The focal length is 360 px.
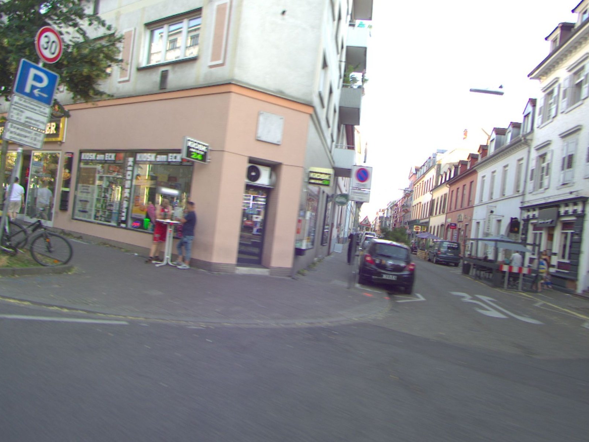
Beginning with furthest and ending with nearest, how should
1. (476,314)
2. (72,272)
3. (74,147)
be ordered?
(74,147), (476,314), (72,272)

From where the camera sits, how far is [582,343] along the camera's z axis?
689cm

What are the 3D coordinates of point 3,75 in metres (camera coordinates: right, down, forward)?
(-6.17, -2.96, 8.12)

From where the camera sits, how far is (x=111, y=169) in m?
11.8

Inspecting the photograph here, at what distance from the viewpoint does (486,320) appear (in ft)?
26.7

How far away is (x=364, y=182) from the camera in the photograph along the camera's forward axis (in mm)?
9657

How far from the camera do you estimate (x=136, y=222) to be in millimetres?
10943

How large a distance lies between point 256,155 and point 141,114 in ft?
13.6

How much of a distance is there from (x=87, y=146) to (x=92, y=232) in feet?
9.29

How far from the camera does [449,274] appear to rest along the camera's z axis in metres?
19.2

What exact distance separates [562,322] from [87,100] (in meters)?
12.9

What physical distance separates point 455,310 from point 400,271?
208 cm

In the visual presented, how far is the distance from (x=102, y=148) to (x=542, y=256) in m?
18.6

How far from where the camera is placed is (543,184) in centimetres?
2081

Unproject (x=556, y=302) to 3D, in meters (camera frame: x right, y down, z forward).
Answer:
(9.99, 2.98, 13.33)

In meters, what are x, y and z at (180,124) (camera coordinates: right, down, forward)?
(-3.07, -2.50, 10.02)

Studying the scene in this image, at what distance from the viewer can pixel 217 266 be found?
29.7ft

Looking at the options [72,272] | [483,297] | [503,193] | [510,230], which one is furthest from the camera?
[503,193]

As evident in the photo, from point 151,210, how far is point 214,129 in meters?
3.08

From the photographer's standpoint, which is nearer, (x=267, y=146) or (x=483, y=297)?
(x=267, y=146)

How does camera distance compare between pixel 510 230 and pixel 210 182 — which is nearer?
pixel 210 182

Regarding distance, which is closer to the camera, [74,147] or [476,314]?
[476,314]

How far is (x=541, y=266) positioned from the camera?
16.1m
